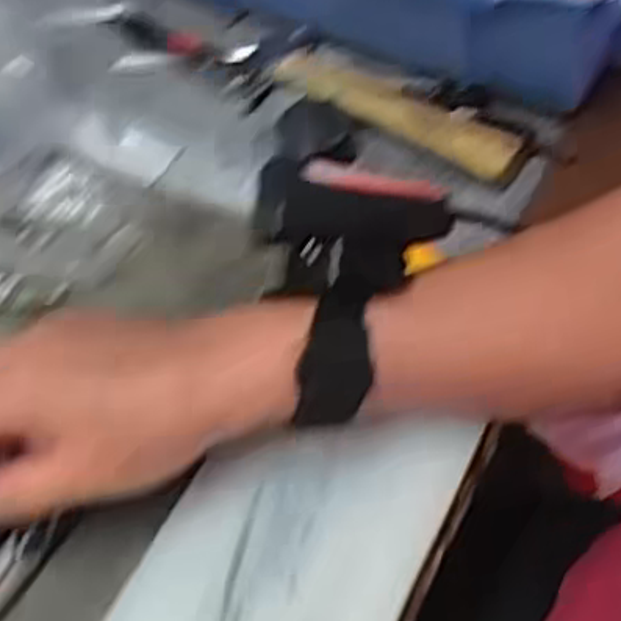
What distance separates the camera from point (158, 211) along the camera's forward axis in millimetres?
511

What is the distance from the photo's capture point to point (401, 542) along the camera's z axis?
400 millimetres

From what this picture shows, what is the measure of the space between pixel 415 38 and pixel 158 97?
0.145m

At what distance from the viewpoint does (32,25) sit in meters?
0.582

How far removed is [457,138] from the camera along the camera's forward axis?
49.2cm

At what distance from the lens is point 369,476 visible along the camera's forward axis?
1.348 ft

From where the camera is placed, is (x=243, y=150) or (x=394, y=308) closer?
(x=394, y=308)

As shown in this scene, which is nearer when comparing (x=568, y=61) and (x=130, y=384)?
(x=130, y=384)

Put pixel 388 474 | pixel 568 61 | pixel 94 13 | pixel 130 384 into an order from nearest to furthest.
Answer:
1. pixel 130 384
2. pixel 388 474
3. pixel 568 61
4. pixel 94 13

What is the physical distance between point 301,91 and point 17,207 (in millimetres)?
154

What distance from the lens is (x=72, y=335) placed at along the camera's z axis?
37.4 centimetres

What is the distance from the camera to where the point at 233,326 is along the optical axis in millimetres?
387

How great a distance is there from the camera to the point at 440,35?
49.6cm

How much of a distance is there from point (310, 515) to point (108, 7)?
34.9 cm

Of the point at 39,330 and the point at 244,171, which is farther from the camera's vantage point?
the point at 244,171

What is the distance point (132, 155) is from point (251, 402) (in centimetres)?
19.9

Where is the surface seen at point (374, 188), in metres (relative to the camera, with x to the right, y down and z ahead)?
(0.024, -0.046, 0.387)

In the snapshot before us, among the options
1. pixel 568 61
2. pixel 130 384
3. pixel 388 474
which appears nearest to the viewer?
pixel 130 384

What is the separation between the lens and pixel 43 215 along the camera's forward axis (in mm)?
504

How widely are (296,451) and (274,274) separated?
6.8cm

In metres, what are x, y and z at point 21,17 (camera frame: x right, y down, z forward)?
(-0.166, -0.167, 0.587)

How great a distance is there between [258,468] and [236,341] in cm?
5.2

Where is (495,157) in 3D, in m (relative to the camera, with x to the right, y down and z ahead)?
(0.086, -0.072, 0.485)
